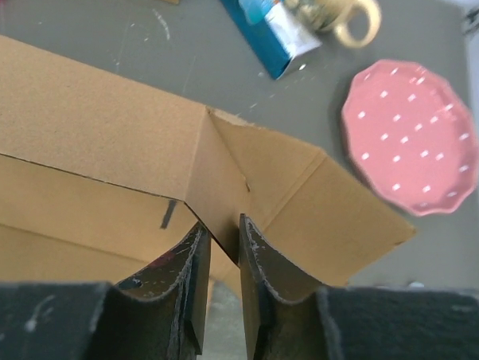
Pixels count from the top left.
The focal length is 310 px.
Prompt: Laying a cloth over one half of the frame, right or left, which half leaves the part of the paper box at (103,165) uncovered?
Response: Right

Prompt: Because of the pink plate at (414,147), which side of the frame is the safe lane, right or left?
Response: Left

